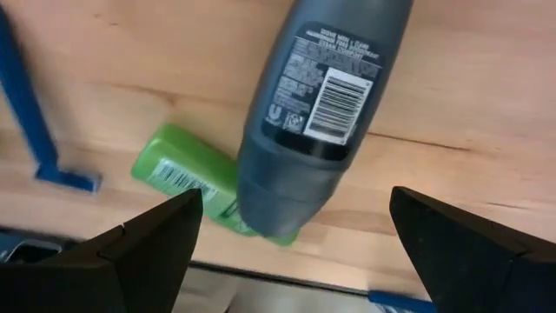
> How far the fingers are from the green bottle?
I'd put it at 0.067 m.
